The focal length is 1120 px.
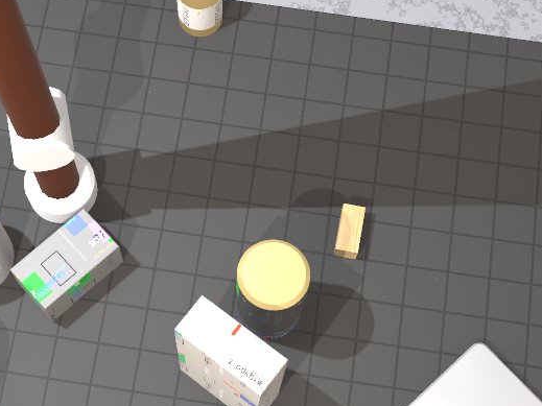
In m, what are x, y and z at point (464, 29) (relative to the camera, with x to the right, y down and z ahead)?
(0.353, -0.317, 2.078)

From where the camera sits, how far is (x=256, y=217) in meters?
1.151

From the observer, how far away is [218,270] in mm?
1131

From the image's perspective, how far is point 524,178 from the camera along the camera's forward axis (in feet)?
3.867

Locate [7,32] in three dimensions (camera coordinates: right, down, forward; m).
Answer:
(-0.188, -0.121, 0.796)

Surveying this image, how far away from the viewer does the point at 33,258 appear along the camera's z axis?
1071mm

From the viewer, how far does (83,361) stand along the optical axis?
1.093m

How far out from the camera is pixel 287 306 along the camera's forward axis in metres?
0.999

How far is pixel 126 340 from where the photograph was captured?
110.2 centimetres

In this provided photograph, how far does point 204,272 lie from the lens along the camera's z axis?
1.129 meters

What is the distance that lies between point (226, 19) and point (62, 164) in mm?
307
